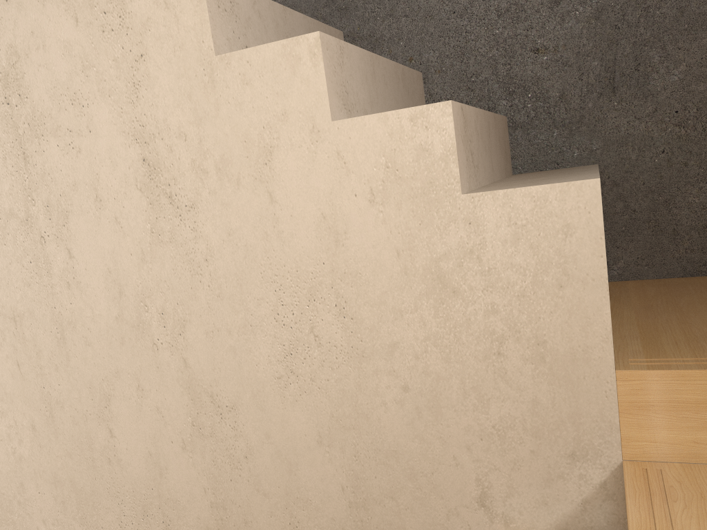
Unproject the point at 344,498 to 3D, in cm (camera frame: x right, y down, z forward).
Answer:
(-2, 54, 142)

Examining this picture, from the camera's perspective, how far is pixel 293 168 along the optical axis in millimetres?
1310

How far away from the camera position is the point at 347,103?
4.42 ft

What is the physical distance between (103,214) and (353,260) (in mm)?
669

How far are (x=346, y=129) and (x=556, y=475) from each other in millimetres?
815

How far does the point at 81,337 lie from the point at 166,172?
53 centimetres

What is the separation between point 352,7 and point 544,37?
62 cm

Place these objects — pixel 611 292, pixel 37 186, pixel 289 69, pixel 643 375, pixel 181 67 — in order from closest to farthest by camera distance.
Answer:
pixel 643 375, pixel 289 69, pixel 181 67, pixel 37 186, pixel 611 292

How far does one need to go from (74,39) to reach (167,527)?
4.14ft

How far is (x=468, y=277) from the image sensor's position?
1.21 m

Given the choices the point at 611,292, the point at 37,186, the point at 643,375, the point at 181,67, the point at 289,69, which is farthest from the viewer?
the point at 611,292

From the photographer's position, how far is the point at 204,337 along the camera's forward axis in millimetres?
1476

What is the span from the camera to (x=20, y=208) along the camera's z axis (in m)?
1.62

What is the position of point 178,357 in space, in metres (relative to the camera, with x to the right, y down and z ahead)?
(-0.43, 0.23, 1.52)

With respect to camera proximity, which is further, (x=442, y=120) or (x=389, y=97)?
(x=389, y=97)

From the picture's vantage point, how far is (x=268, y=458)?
1474 mm

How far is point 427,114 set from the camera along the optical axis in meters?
1.19

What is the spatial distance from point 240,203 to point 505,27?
1036mm

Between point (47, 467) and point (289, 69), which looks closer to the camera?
point (289, 69)

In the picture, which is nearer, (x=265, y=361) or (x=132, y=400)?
(x=265, y=361)

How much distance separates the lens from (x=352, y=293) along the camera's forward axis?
1.31 metres

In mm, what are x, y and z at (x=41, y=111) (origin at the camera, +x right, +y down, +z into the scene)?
(-782, -385, 1533)

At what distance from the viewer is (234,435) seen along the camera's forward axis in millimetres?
1499
